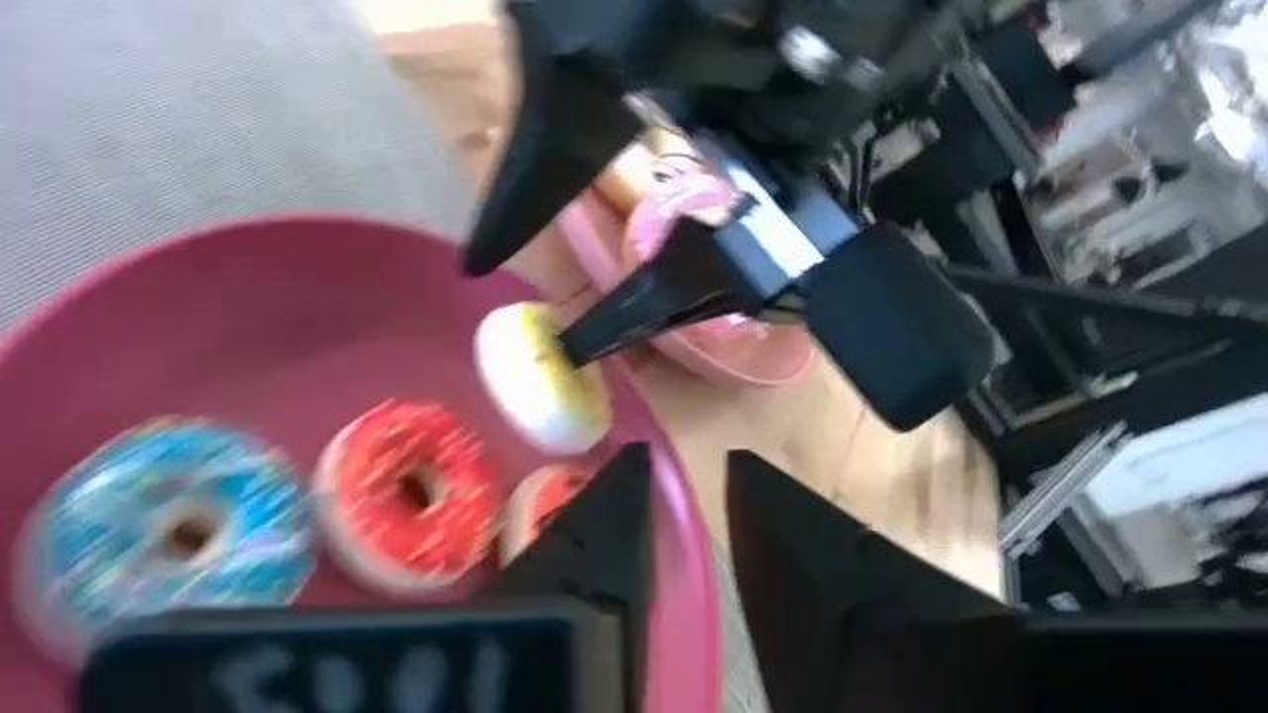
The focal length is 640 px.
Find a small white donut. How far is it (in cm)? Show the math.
Location: (547, 395)
Edges: (488, 317), (595, 442)
Size in the image = √((595 − 488)² + (442 − 317)²) = 165 px
Physical size ≈ 4.6 cm
Depth = focal length × physical size ÷ size in the image = 640 × 4.6 ÷ 165 = 17.8 cm
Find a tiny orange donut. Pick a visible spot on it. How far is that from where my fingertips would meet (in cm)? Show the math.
Where the fingertips would meet: pixel (699, 475), depth ≈ 11.0 cm
Tiny orange donut: pixel (407, 486), depth ≈ 16.9 cm
Ahead = object depth − fingertip depth = 16.9 − 11.0 = 5.9 cm
Right of the fingertips ≈ -7.1 cm
Down from the fingertips ≈ 1.3 cm
Distance = √(ahead² + right² + down²) = √(5.9² + (-7.1)² + 1.3²) = 9.3 cm
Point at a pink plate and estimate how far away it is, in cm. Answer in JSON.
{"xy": [280, 319], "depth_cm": 17.6}
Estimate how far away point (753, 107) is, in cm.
14.9
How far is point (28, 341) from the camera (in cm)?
12.2
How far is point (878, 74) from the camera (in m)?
0.14
